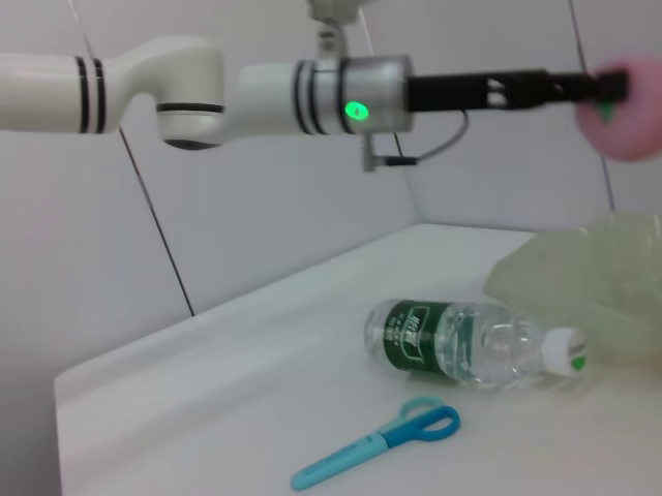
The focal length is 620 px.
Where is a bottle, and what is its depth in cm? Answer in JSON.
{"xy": [479, 343], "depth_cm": 45.3}
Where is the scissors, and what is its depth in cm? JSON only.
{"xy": [403, 429], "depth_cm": 44.1}
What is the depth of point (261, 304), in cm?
87.8
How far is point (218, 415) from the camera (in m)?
0.57
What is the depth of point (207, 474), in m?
0.48
